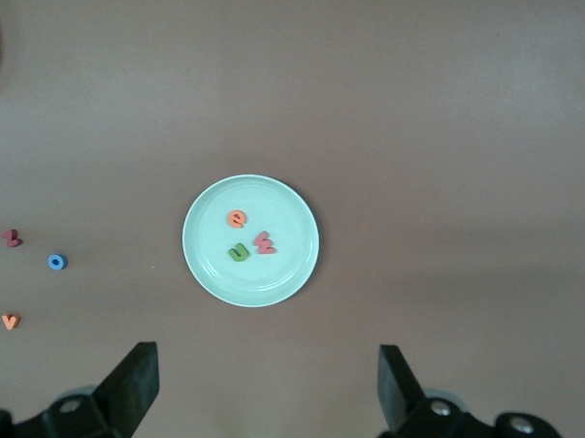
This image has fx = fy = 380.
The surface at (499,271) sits 55.4 cm from the camera.
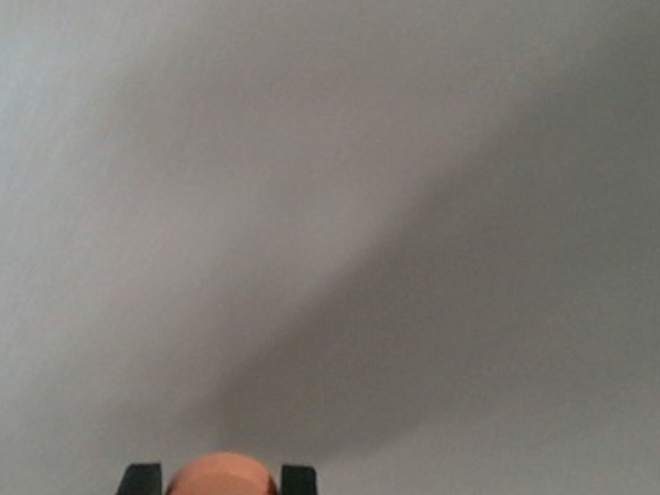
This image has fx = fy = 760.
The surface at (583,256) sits 19.1 cm from the camera.
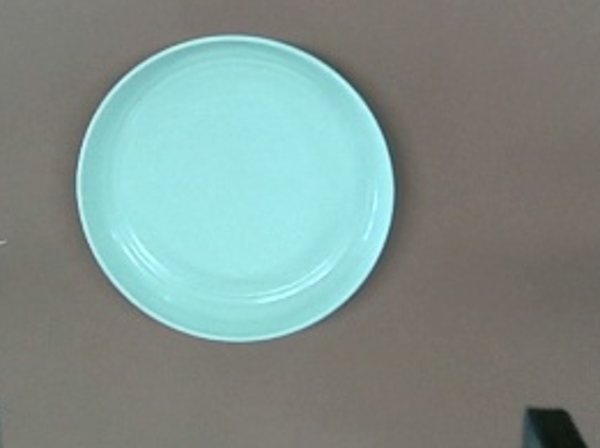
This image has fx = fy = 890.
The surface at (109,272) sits 58.6 cm from the camera.
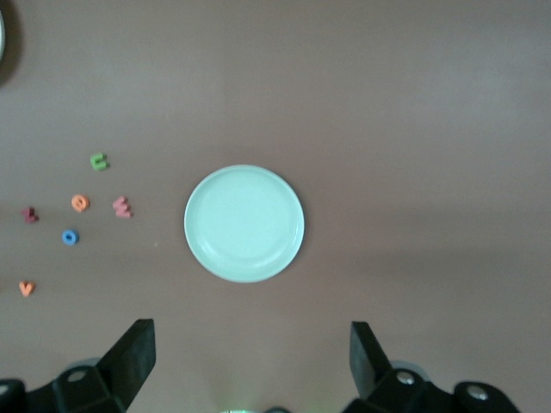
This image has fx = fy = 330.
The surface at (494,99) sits 51.9 cm from the camera.
